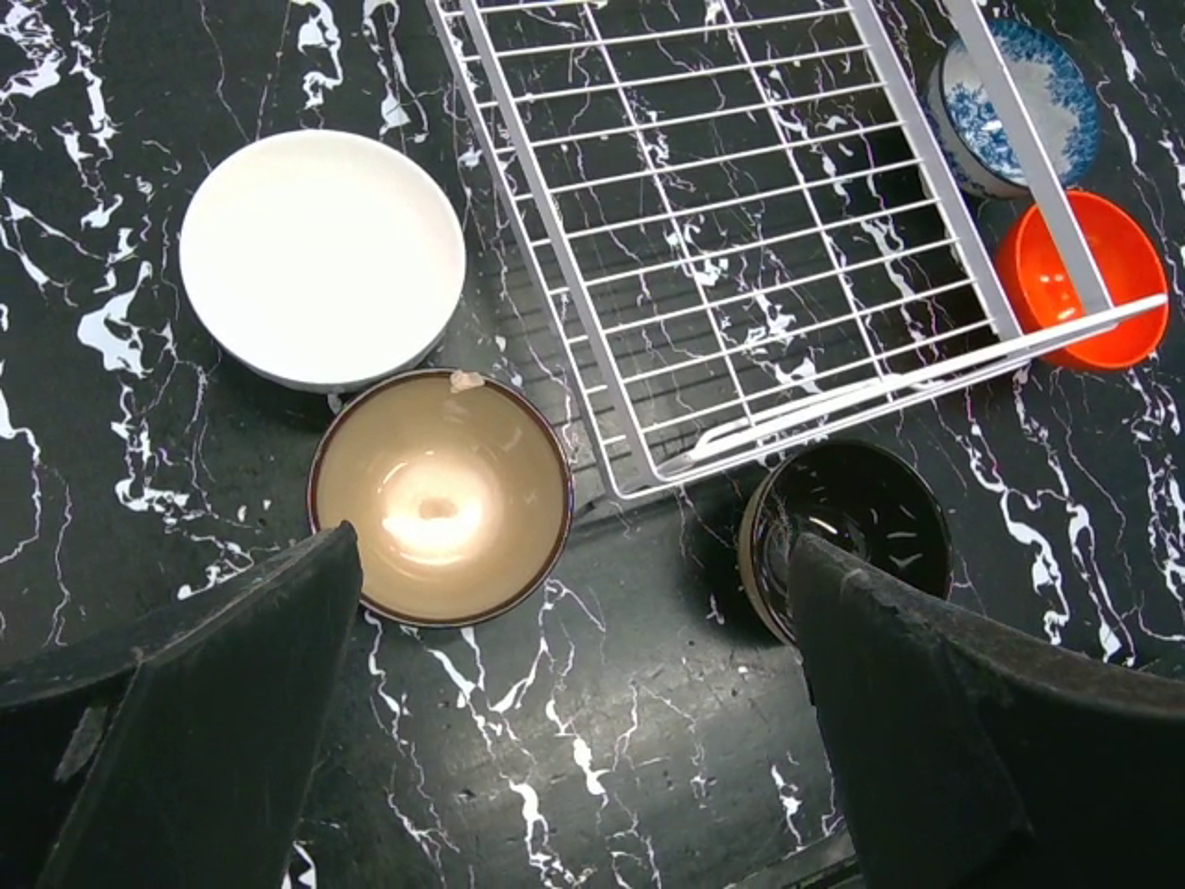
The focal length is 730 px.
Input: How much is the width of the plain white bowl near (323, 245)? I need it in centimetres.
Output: 11 centimeters
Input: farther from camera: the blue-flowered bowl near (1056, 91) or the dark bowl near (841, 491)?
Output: the blue-flowered bowl
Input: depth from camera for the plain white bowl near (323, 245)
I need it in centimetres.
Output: 31 centimeters
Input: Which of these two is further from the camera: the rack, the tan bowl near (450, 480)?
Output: the rack
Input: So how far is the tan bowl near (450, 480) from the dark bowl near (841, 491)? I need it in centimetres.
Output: 21 centimeters
